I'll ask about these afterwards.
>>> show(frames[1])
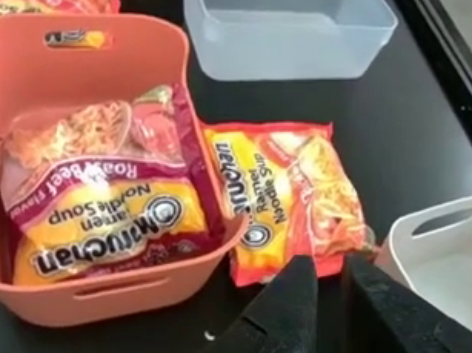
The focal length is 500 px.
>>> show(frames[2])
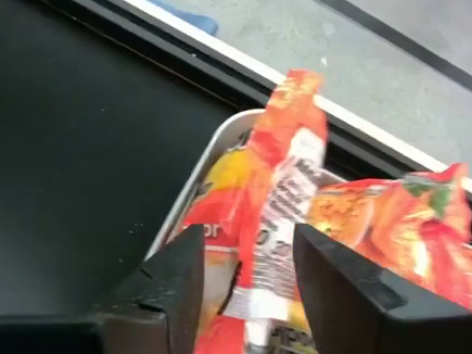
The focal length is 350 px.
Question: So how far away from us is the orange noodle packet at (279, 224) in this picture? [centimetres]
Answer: approximately 10.4 centimetres

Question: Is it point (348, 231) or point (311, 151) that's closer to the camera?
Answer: point (311, 151)

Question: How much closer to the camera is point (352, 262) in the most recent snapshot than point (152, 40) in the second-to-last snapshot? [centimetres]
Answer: 27.3 centimetres

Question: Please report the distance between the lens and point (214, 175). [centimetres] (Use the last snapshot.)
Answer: approximately 11.9 centimetres

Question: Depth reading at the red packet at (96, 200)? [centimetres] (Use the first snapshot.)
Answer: approximately 29.1 centimetres

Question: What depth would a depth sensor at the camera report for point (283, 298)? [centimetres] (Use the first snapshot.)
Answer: approximately 8.1 centimetres

